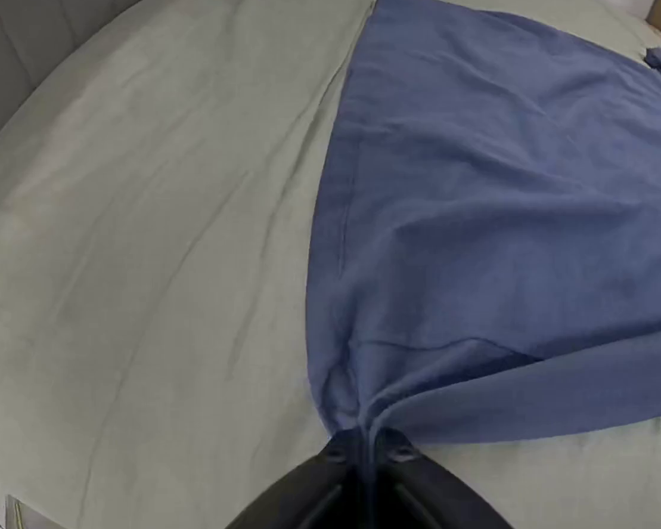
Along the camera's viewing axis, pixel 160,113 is 25.8 cm out.
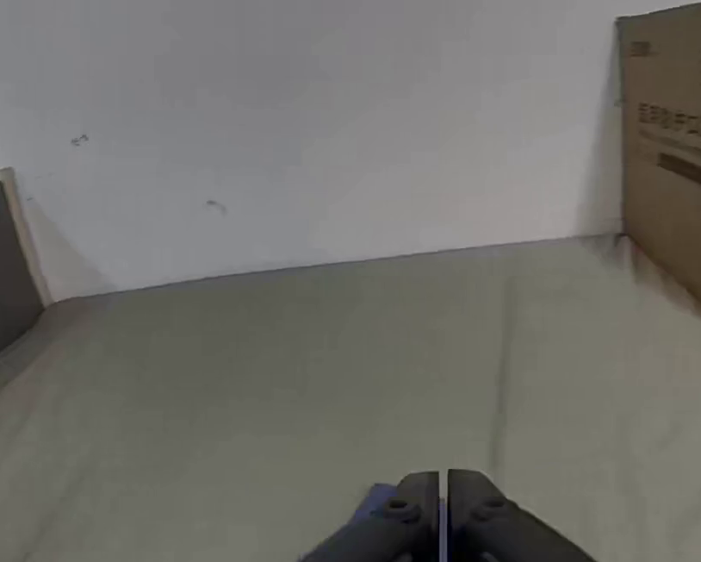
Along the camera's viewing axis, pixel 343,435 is 55.1 cm out.
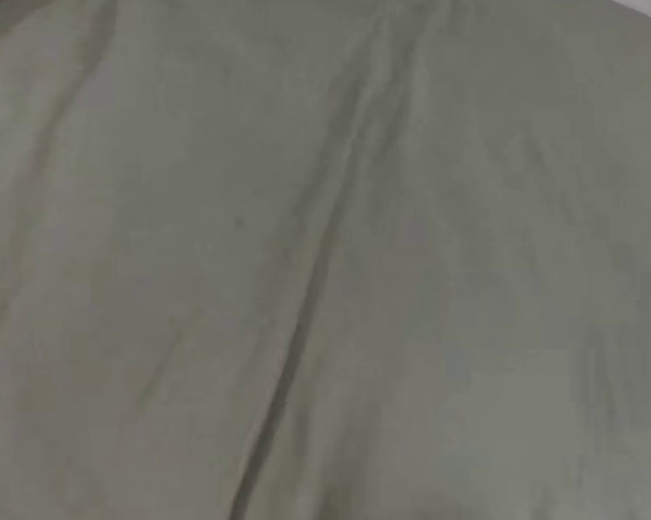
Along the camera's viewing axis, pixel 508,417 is 13.9 cm out.
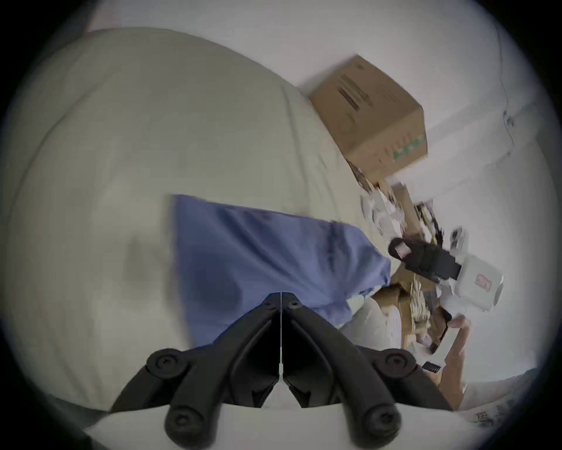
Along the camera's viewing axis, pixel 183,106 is 21.0 cm out.
